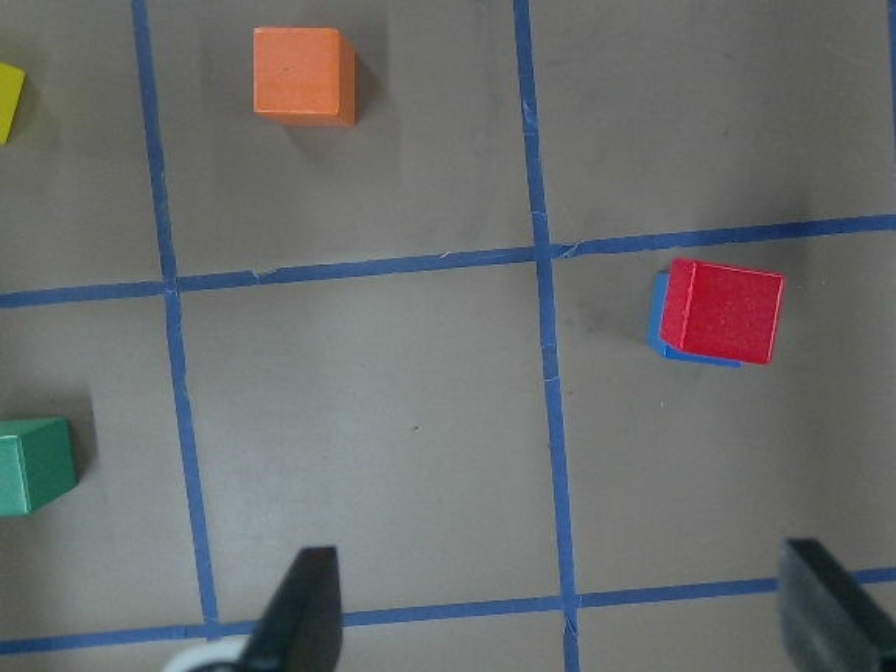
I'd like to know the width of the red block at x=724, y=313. 60 millimetres.
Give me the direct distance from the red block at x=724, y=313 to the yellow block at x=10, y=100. 451 millimetres.
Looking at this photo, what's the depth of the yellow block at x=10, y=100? 447 millimetres.
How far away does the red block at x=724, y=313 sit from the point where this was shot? 381 millimetres.
